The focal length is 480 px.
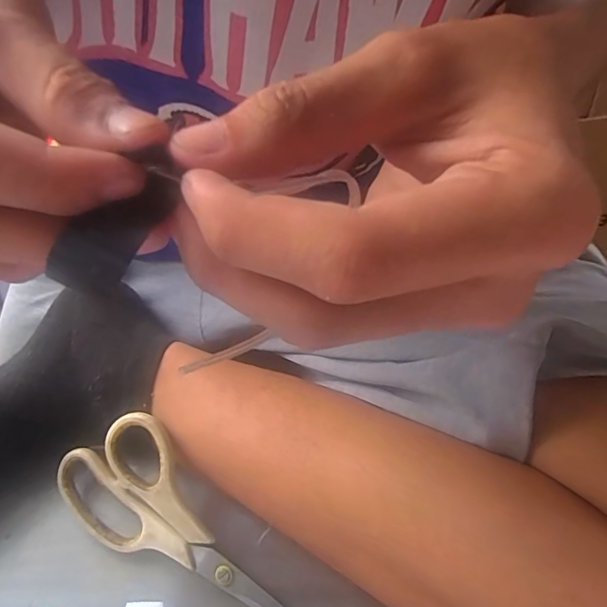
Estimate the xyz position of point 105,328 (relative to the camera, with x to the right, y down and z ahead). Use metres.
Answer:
(-0.134, 0.017, 0.308)

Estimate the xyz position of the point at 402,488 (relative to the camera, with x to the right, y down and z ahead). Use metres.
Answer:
(0.044, 0.086, 0.224)

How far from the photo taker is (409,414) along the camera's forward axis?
10.32 inches

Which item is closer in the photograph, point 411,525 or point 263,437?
point 411,525

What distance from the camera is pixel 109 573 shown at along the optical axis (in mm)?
266

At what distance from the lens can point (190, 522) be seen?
263 millimetres

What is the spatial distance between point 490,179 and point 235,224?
0.161 feet

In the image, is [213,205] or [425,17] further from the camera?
[425,17]

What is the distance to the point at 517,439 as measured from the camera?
229 millimetres

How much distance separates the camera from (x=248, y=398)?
27.8 centimetres

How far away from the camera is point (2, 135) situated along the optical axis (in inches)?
3.68

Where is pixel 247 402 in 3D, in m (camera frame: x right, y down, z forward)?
(-0.034, 0.059, 0.276)

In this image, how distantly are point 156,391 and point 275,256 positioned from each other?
8.97 inches

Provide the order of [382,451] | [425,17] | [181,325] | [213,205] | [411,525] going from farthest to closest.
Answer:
1. [181,325]
2. [382,451]
3. [411,525]
4. [425,17]
5. [213,205]

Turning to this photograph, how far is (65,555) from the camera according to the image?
27.0cm

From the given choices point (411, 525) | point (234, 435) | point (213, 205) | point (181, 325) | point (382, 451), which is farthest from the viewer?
point (181, 325)

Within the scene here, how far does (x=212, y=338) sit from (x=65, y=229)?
0.249m

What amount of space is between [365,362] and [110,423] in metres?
0.160

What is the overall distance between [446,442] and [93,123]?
21.1 cm

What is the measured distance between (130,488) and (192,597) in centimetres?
7.0

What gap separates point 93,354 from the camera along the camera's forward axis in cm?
29.8

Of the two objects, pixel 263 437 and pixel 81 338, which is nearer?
pixel 263 437

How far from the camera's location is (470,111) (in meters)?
0.112
